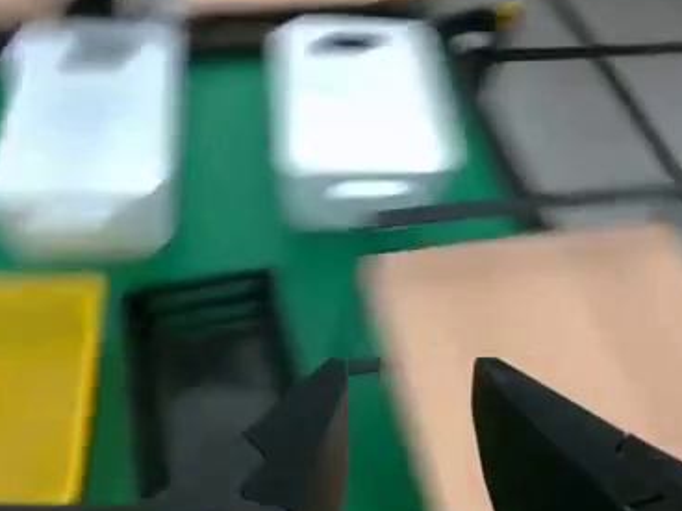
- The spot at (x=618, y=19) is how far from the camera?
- 2208 mm
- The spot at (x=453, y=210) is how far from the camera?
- 484 mm
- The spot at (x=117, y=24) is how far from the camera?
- 544 mm
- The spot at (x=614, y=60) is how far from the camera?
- 2057 mm
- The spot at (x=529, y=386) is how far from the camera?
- 90 mm
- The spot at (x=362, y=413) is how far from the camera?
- 434 mm
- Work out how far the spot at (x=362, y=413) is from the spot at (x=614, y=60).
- 2027 mm
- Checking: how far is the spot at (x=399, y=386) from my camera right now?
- 296 mm
